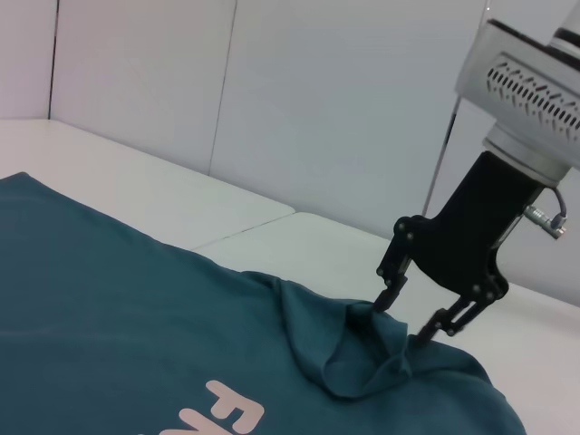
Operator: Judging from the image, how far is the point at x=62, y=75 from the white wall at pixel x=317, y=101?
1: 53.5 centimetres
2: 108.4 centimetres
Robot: 1
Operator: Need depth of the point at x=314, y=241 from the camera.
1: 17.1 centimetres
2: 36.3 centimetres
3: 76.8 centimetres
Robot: 3
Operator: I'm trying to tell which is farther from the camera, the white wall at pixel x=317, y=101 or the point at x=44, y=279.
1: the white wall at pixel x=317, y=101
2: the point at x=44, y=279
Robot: 1
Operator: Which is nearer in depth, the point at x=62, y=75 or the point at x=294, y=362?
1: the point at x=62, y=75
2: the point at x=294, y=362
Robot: 2
